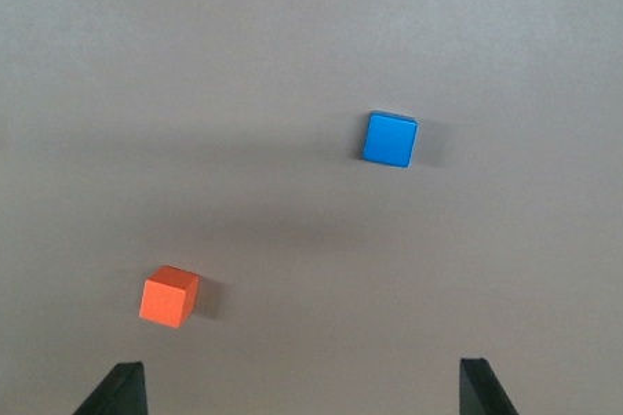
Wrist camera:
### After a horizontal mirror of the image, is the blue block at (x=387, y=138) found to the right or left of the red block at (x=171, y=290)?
left

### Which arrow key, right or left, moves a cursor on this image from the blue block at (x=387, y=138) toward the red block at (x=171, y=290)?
left

